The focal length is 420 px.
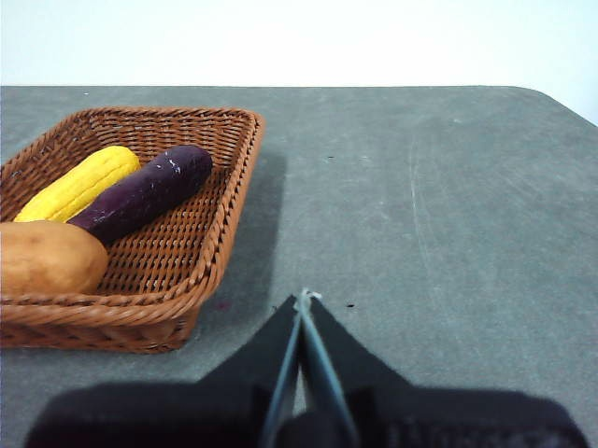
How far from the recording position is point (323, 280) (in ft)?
1.03

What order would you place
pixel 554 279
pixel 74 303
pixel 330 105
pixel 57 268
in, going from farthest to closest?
pixel 330 105 → pixel 554 279 → pixel 57 268 → pixel 74 303

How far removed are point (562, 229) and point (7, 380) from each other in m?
0.42

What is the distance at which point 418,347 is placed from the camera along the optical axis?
10.38 inches

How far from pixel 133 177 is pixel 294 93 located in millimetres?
410

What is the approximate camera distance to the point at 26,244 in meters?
0.23

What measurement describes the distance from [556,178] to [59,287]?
46.0 centimetres

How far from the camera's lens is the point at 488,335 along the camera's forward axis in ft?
0.89

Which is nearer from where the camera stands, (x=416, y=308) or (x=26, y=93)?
(x=416, y=308)

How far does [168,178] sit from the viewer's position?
342 millimetres

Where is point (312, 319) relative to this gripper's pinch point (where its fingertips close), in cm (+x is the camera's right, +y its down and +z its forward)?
(0.1, -0.5, -1.5)

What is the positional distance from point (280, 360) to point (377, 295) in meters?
0.22

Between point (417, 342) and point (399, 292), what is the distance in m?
0.04

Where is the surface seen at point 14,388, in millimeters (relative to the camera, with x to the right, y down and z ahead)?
(-164, 93, 236)

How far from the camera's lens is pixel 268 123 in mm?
576

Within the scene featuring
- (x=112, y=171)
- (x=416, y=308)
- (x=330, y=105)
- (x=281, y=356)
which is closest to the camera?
(x=281, y=356)

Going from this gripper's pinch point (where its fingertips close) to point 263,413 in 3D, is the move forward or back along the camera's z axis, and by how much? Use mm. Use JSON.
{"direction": "back", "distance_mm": 56}

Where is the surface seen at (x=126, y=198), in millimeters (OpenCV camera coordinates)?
(-135, -18, 317)

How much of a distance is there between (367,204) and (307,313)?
0.30 meters

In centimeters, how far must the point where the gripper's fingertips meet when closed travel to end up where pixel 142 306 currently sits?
11.7

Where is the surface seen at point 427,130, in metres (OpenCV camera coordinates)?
(0.159, -0.122, 0.556)

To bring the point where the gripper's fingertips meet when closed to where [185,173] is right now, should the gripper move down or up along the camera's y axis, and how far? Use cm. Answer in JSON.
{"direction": "up", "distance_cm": 7.2}

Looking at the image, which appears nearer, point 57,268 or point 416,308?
point 57,268

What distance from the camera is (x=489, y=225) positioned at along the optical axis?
14.77 inches

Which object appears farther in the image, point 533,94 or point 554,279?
point 533,94

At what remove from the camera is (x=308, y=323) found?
107 mm

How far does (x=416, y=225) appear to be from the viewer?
0.38 meters
